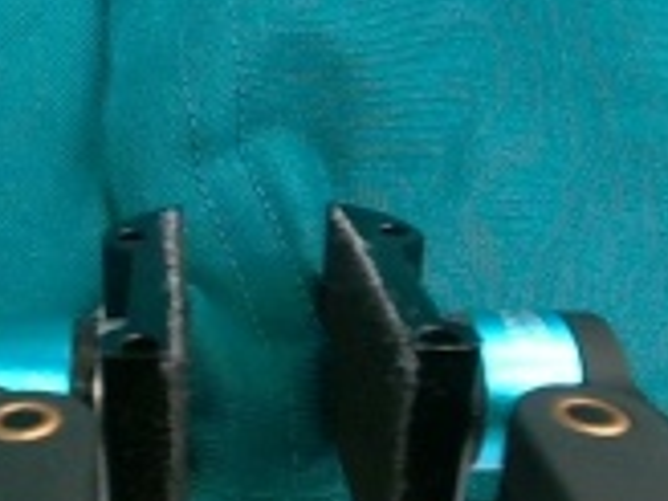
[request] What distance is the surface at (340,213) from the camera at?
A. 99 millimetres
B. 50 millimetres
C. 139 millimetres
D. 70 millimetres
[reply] A
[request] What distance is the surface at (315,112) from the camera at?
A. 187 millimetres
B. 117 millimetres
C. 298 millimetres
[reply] B
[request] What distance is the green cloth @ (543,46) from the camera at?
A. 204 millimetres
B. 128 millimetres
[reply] B
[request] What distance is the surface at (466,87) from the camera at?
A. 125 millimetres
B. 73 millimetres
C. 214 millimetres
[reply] A
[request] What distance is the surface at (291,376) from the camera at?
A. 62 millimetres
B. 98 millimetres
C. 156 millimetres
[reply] B
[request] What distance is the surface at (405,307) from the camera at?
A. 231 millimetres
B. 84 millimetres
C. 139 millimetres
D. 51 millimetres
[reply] B
